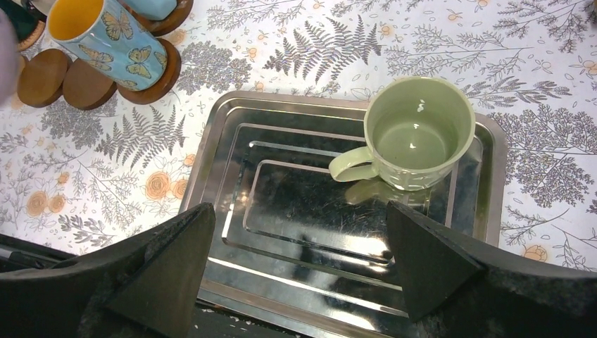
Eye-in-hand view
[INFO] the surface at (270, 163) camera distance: 14.8 inches.
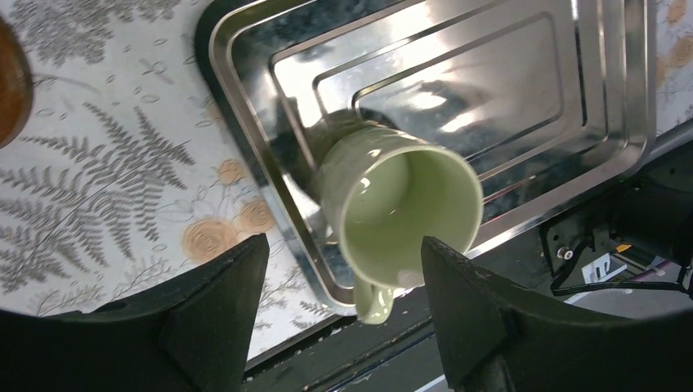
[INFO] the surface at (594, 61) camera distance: 11.7 inches.
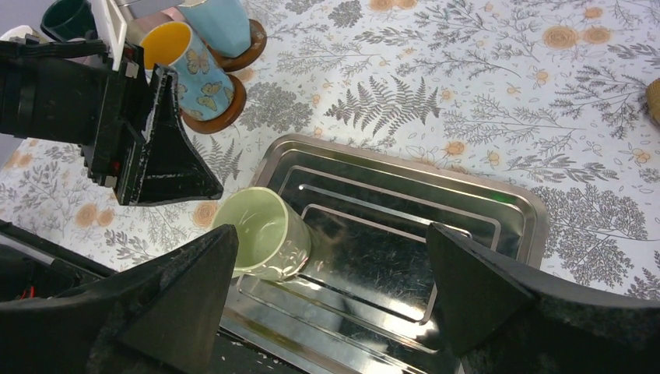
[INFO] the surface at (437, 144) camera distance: 16.5 inches.
